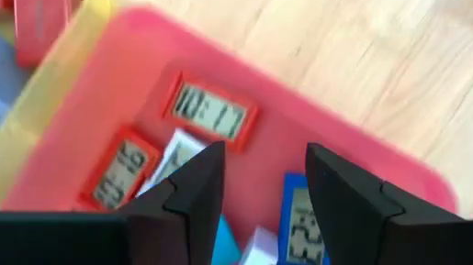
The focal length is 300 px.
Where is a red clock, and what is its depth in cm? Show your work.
Position in the image: (204, 108)
Edges: (170, 93), (252, 129)
Apparent span = sqrt((252 - 170)^2 + (129 - 93)^2) = 90 px
True span ≈ 6.0 cm
Distance from the camera = focal length * true span / apparent span = 300 * 6.0 / 90 = 20.0 cm
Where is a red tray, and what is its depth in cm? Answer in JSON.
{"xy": [147, 49], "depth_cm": 18.8}
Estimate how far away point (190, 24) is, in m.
0.215
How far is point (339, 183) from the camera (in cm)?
7.7
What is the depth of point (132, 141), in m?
0.201
